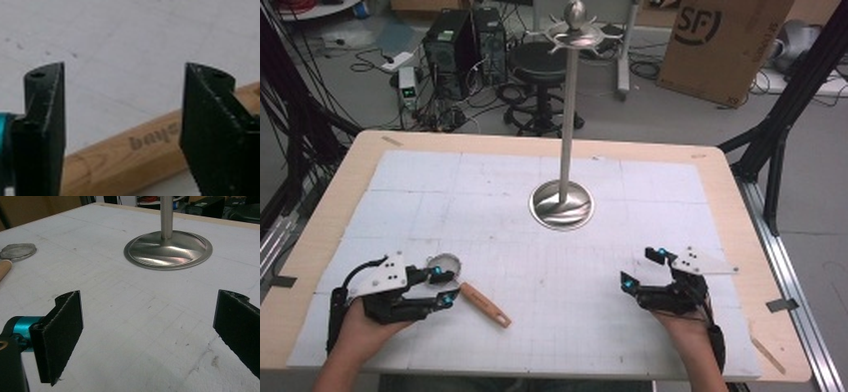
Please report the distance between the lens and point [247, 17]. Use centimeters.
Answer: 25.3 cm, roughly.
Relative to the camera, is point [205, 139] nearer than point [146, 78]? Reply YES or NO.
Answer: YES
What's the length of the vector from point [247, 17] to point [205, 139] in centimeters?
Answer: It's about 17.5 cm.
